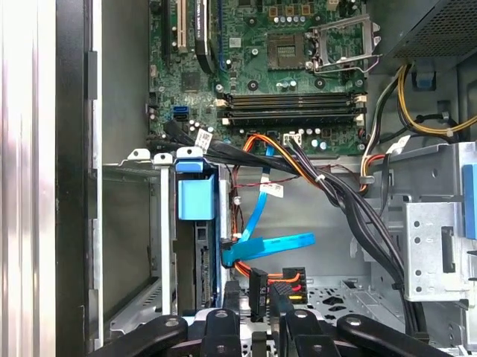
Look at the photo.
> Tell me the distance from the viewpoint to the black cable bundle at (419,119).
Estimated at 33.0 cm.
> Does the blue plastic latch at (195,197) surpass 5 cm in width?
No
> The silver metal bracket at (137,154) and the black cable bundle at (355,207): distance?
Approximately 17.5 cm.
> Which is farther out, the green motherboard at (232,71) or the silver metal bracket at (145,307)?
The green motherboard is further.
